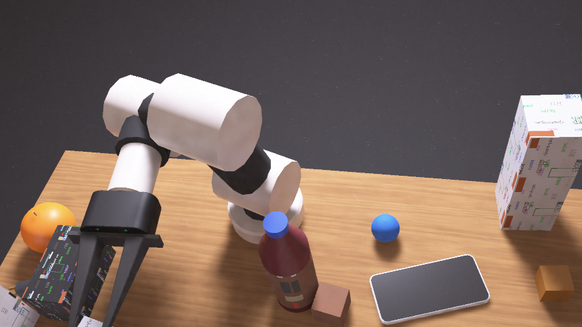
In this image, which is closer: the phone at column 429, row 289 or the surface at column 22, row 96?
the phone at column 429, row 289

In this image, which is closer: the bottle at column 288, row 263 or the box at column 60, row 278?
the bottle

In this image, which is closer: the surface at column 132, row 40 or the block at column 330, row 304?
the block at column 330, row 304

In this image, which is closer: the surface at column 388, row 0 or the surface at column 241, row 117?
the surface at column 241, row 117

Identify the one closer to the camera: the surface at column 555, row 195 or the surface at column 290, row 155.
the surface at column 555, row 195

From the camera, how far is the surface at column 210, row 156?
60.2 cm

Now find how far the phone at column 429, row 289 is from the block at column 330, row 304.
14.4 cm

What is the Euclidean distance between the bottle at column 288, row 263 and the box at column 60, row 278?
35.3 cm

